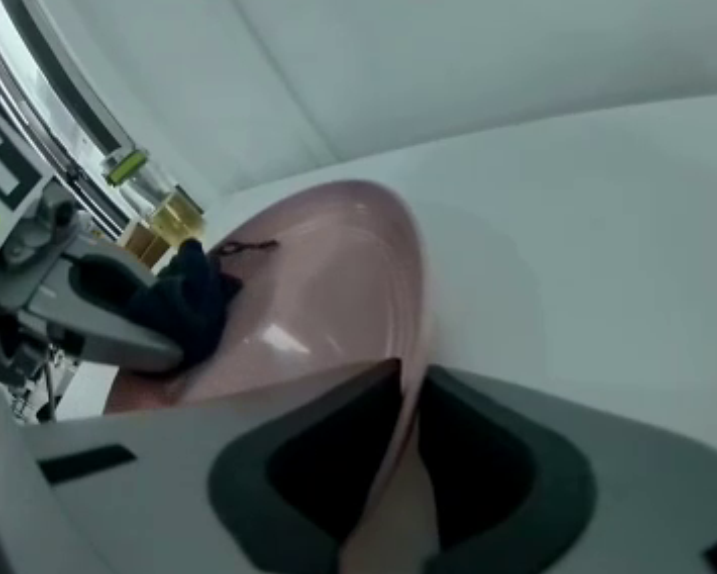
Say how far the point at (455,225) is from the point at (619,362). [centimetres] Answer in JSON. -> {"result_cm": 12.5}
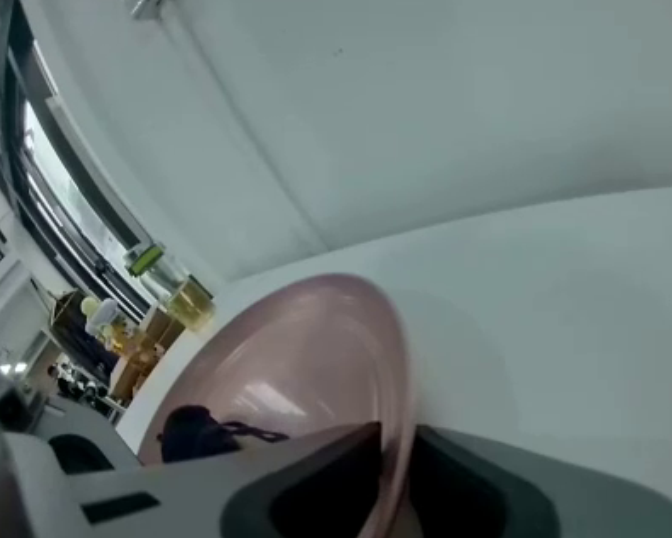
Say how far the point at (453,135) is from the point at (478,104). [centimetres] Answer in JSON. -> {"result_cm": 4.5}
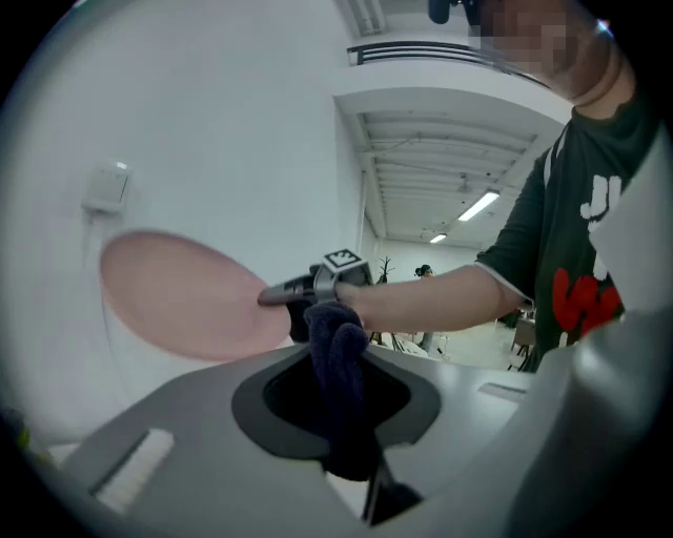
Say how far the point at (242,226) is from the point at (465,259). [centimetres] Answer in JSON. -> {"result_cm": 518.4}
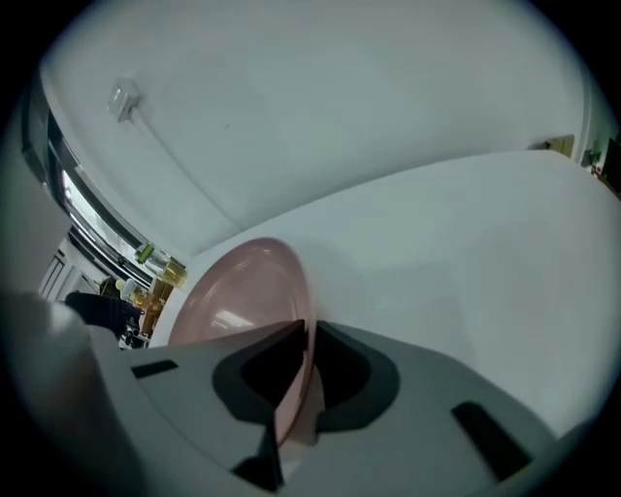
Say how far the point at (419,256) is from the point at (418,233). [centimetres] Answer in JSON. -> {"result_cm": 2.9}
